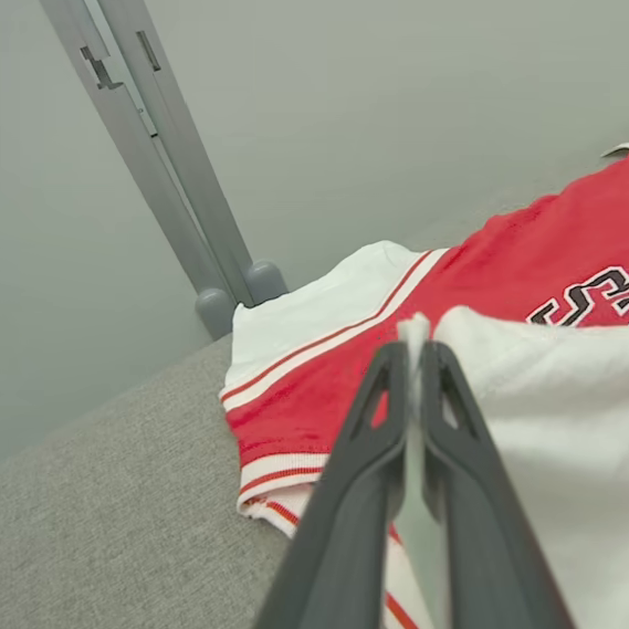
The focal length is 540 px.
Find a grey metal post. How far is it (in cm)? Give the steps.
Pixel: (147, 155)
Edges: (115, 145), (187, 109)
Size in the image = √((187 - 115)² + (145 - 109)²) = 80 px
Actual size ≈ 7.8 cm
Depth = focal length · actual size / size in the image = 540 · 7.8 / 80 = 52.6 cm
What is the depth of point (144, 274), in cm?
58.1
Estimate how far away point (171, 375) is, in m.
0.33
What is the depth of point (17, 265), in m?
0.51
